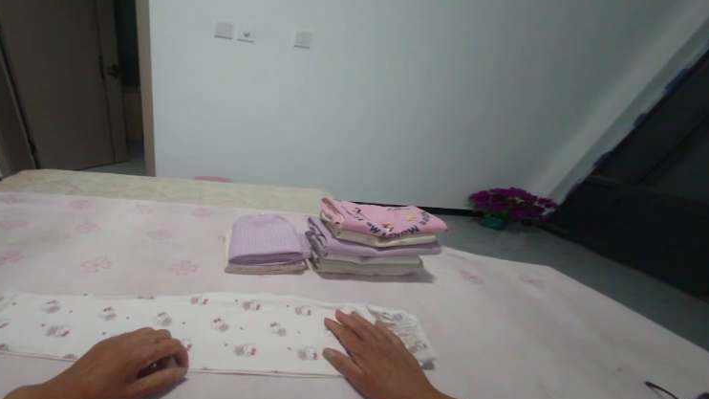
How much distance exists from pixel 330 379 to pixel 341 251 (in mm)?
259

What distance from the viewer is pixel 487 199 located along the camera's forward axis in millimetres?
2600

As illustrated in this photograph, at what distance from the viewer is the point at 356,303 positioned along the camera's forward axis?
491 millimetres

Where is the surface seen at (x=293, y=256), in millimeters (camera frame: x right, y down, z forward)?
(-104, 134, 518)

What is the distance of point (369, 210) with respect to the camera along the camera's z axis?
613 millimetres

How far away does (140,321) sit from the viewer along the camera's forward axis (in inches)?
12.49

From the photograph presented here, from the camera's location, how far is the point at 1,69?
118.3 cm

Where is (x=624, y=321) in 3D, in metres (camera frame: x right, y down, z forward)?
(0.472, 0.303, 0.692)

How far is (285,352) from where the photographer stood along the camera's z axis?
13.82 inches

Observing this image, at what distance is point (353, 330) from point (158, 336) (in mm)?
258

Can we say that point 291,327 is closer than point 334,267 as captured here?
Yes

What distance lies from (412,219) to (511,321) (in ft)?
0.895

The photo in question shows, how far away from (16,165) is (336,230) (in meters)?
2.233

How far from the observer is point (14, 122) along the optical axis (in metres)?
1.302

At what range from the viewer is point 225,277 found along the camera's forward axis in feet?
1.554

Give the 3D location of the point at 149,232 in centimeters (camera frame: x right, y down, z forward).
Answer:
(-42.4, 8.9, 53.5)

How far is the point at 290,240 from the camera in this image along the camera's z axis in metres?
0.537

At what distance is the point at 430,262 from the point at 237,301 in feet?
1.592

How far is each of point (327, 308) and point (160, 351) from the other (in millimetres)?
264
